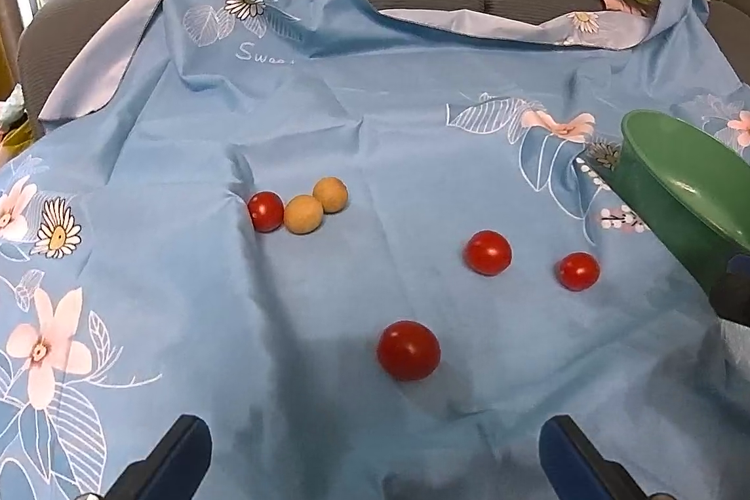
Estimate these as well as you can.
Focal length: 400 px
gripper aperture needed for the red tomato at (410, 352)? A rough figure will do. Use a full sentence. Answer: Edge to edge, the red tomato at (410, 352) spans 3 cm.
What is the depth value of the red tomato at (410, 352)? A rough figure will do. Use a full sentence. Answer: Looking through the camera, the red tomato at (410, 352) is about 19 cm away.
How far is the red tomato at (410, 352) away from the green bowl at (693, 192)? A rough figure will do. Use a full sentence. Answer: Taking depth into account, the red tomato at (410, 352) and the green bowl at (693, 192) are 38 cm apart.
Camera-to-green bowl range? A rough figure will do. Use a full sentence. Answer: The camera is separated from the green bowl by 33 cm.
